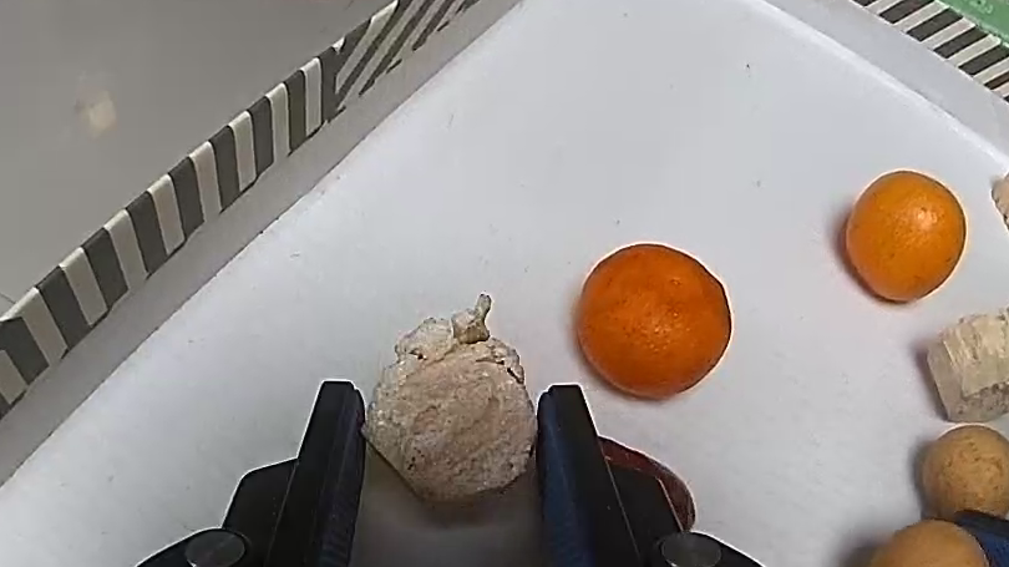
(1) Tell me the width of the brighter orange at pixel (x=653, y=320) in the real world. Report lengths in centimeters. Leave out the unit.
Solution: 3.1
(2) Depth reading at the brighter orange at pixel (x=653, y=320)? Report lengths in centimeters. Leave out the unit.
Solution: 13.8
